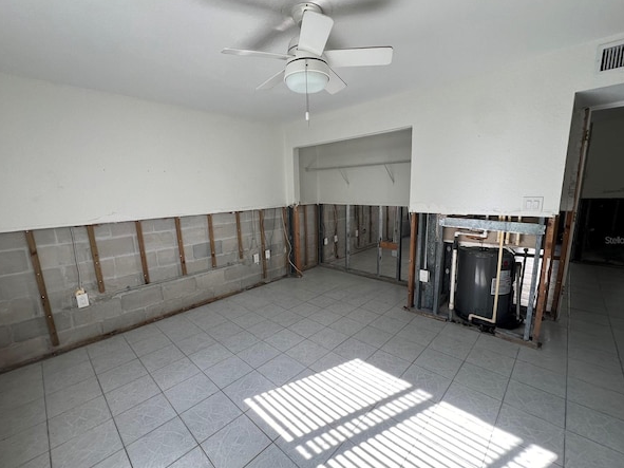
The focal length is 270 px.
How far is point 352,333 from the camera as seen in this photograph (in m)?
3.11

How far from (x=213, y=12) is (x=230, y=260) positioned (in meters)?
3.27

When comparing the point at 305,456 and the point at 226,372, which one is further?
the point at 226,372

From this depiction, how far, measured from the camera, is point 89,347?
115 inches

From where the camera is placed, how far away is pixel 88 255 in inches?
117

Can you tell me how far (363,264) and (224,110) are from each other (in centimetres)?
391

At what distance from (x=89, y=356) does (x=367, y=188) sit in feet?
14.6

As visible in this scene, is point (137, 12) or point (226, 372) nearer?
point (137, 12)

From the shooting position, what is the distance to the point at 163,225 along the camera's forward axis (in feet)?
11.6

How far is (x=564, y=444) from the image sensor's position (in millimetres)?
1721

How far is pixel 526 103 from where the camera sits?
257cm

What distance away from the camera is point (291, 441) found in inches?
70.2

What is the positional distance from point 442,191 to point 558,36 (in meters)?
1.48

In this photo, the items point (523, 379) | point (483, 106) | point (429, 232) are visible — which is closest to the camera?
point (523, 379)

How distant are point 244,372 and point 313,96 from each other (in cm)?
312

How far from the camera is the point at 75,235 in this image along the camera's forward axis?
2871 mm

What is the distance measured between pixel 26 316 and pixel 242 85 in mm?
3197

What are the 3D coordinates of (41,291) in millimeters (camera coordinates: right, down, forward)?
(-2753, 583, 2684)

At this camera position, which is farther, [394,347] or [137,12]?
[394,347]

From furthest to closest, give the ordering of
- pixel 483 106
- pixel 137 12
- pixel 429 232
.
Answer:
pixel 429 232
pixel 483 106
pixel 137 12

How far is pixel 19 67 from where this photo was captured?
2.28m

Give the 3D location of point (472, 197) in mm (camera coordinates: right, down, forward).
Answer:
(1724, -393, 2951)

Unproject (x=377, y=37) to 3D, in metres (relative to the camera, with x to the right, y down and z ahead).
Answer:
(0.48, -1.45, 2.04)
